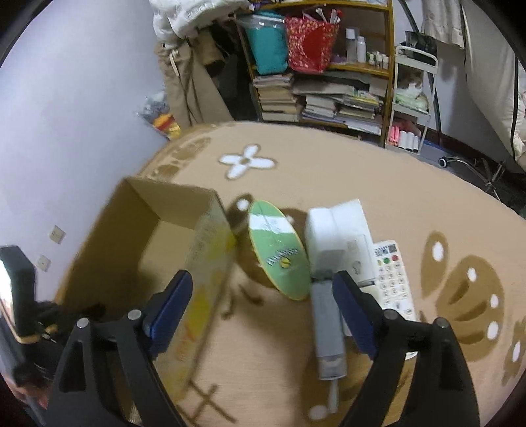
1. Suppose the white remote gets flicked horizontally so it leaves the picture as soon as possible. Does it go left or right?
Right.
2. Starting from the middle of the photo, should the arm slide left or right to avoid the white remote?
Left.
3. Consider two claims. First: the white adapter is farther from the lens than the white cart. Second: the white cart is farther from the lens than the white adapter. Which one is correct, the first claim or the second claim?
The second claim.
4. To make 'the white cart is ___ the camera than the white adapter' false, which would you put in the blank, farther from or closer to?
Closer to.
